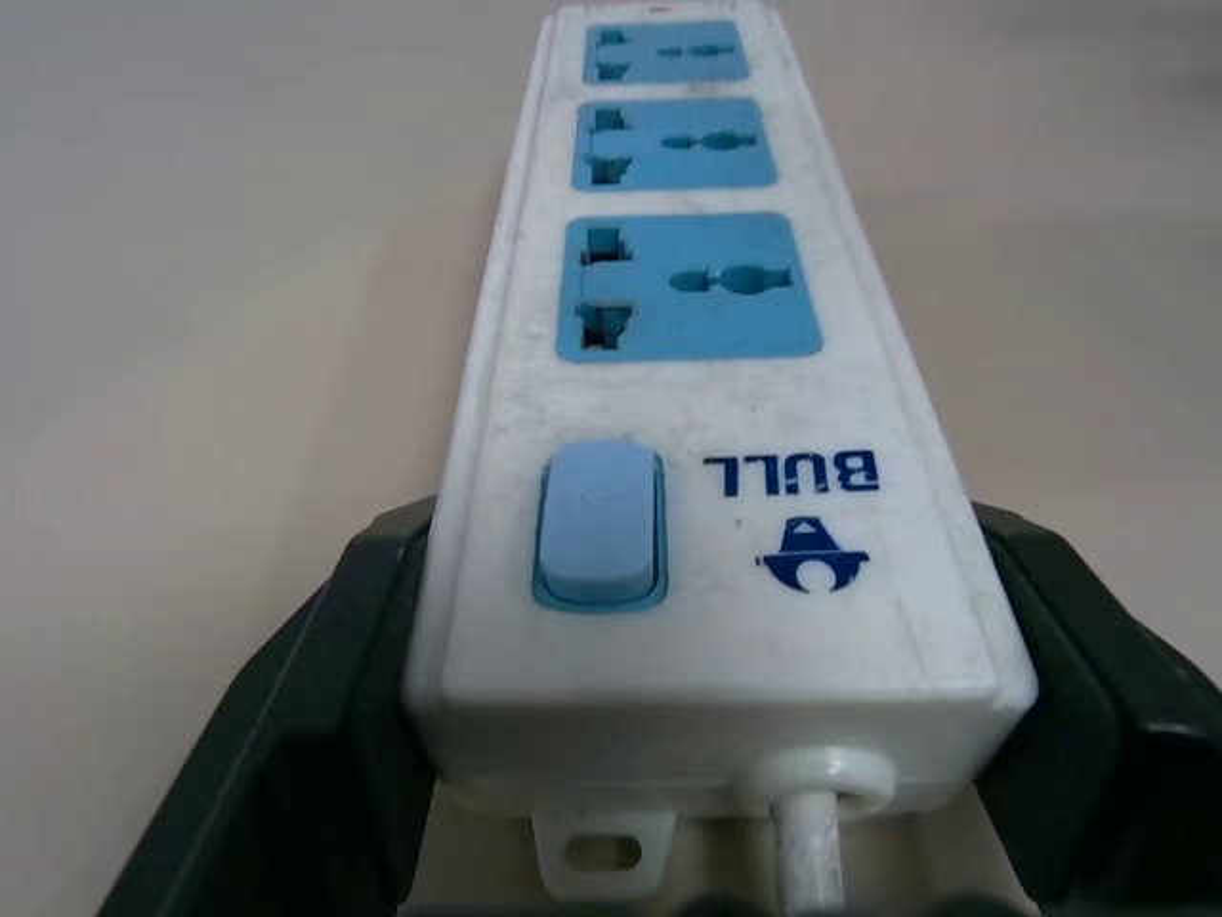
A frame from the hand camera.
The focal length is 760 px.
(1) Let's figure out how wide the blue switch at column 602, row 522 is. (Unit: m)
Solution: ~0.011 metres
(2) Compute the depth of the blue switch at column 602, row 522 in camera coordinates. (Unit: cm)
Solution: ~7.1 centimetres
